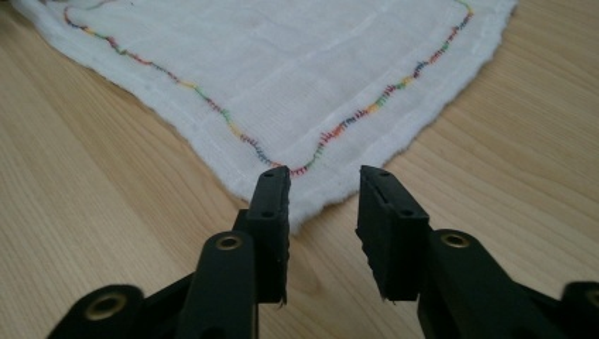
Relative to the camera, pixel 449,144 sits at a depth of 17.4cm.
Pixel 20,276 sits 13.7cm from the camera.
Depth comparison of pixel 36,197 and pixel 524,47: the farther is pixel 524,47.
Pixel 116,24 appears at a camera distance of 23.6cm.
The distance from the camera to pixel 284,149 comes out to 17.3cm.
